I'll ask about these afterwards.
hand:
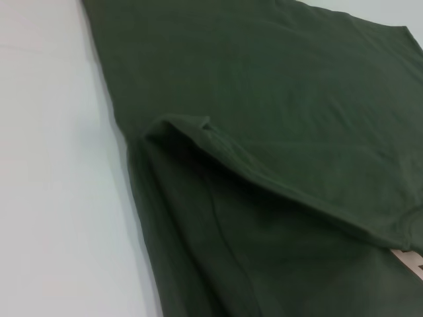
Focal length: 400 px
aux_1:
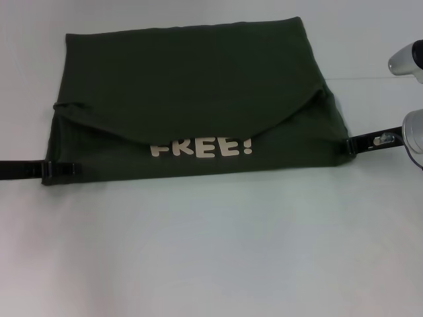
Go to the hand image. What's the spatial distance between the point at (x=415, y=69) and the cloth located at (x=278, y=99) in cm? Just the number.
28.4
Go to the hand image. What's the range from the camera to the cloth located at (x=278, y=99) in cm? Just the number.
36.5
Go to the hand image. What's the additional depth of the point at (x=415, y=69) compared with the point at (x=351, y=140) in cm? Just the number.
17.3
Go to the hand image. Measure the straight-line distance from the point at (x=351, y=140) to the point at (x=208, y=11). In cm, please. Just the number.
19.3
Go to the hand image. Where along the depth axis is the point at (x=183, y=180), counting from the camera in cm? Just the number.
25.5
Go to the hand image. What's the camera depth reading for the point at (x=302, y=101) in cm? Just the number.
37.9
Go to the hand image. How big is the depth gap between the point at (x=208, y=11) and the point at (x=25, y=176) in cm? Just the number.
19.8
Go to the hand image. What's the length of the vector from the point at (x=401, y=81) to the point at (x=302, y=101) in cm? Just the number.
19.4
